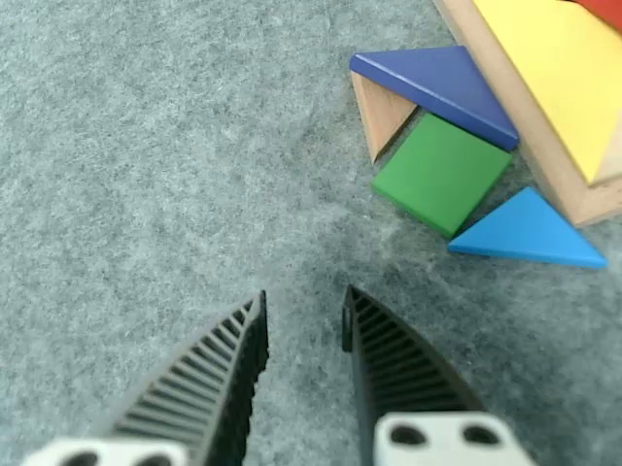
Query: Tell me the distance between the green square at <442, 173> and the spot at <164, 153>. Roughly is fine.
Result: Roughly 110 millimeters.
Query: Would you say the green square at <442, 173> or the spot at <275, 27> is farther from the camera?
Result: The spot at <275, 27> is farther.
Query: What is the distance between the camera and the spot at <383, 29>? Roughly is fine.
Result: Looks like 182 millimeters.
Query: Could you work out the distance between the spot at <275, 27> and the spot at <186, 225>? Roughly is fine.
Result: roughly 96 millimeters
